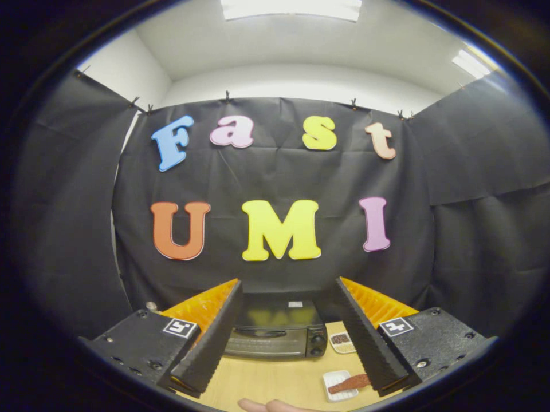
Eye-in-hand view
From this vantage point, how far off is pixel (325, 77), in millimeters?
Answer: Close to 1131 millimeters.
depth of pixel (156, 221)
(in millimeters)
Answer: 764 millimeters from the camera.
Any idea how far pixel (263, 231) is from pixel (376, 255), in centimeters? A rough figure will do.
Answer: Around 56 centimeters.
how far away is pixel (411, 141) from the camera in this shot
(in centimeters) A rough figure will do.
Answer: About 93 centimeters from the camera.
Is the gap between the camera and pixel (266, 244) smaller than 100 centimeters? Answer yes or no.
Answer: Yes.
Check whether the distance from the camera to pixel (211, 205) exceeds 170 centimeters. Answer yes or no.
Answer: No.
